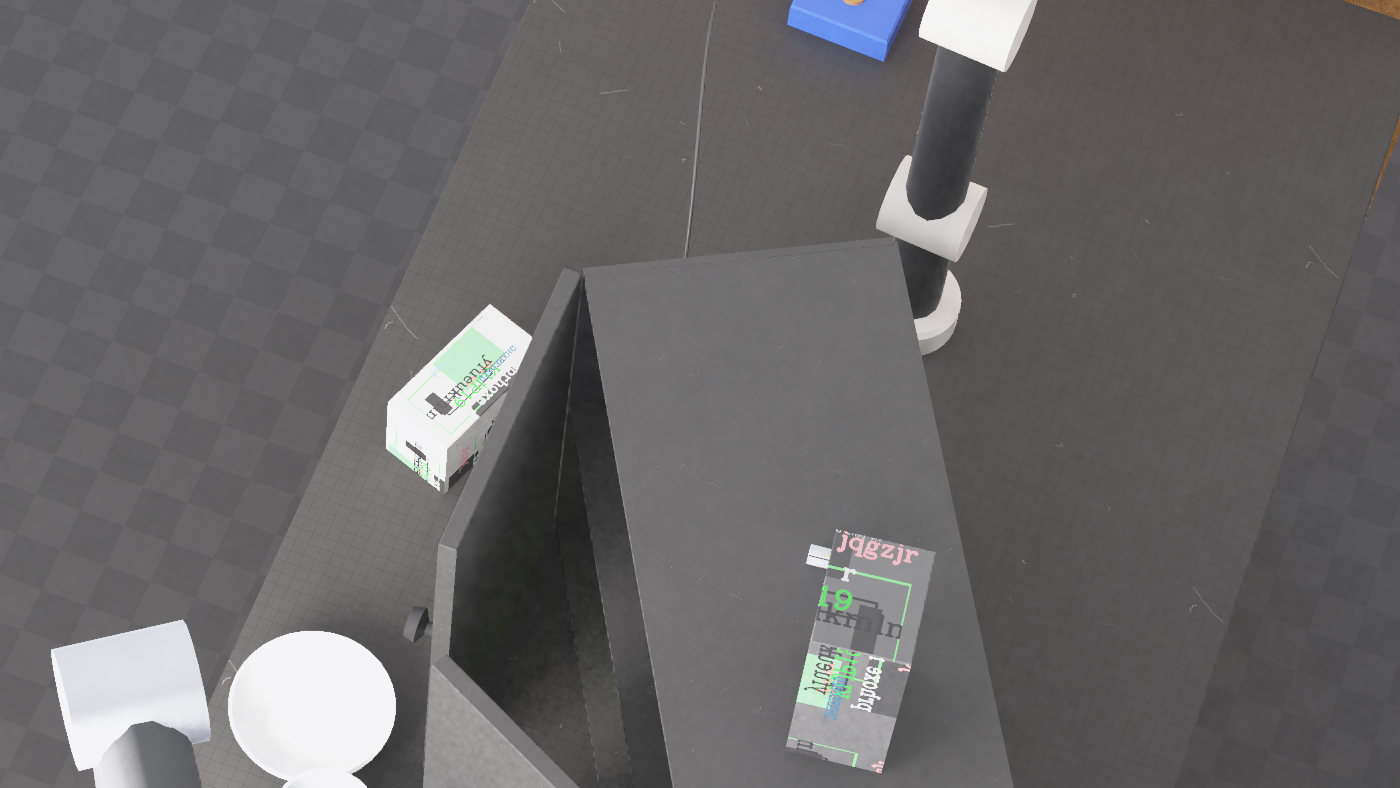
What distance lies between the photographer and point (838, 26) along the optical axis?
12.808 ft

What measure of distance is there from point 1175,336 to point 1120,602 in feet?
0.838

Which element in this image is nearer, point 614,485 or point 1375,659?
point 614,485

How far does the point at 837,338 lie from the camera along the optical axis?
3329mm

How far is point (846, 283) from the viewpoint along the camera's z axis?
10.998 feet

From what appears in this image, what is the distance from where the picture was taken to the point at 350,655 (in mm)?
3578

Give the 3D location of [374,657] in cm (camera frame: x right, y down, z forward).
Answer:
(-25.2, 20.4, 356.6)

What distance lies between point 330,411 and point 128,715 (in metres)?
1.859

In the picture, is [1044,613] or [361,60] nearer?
[1044,613]

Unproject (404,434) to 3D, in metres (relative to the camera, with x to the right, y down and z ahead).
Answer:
(-0.235, 0.032, 3.656)

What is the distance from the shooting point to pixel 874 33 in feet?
12.794

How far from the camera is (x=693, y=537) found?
127.57 inches

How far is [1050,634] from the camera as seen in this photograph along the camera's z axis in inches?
144.46

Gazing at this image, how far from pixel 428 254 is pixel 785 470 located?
24.32 inches

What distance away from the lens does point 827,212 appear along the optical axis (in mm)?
3845

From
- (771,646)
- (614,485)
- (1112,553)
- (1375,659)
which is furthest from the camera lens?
(1375,659)

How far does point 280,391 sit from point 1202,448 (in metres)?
1.264
